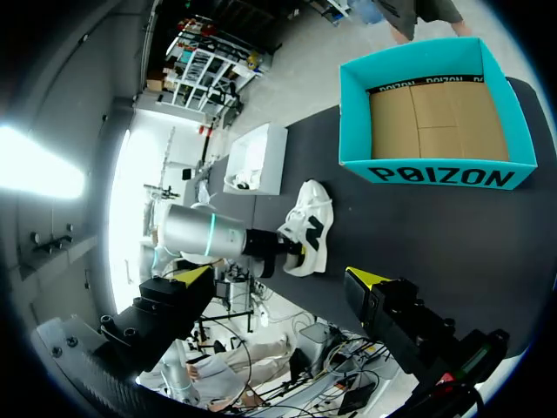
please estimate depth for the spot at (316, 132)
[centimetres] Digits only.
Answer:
61.8
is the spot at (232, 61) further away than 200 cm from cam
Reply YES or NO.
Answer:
YES.
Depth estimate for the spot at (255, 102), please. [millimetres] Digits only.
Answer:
2963
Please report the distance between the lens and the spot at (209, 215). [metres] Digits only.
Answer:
0.376
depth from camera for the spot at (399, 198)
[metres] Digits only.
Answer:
0.374
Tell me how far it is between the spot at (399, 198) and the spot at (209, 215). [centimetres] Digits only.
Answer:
43.7
